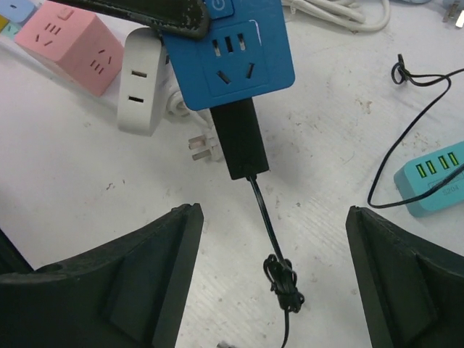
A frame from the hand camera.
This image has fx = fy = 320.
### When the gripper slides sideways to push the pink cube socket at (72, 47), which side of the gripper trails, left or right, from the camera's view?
right

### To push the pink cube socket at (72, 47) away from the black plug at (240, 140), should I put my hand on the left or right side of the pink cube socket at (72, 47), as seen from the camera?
right

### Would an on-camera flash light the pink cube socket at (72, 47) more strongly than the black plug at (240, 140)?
no

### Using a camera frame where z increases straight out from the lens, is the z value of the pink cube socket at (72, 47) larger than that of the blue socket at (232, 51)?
yes

